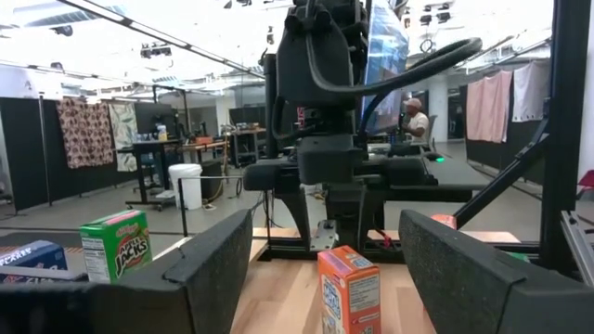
Query: Would lifting the green cereal box seen at x=116, y=242 straight up in the picture leave it on the left side of the image?
Result: yes
Query: Pushing the green cereal box seen at x=116, y=242 from its right side in the image, would it travel toward the edge or the middle of the photo?
Result: the edge
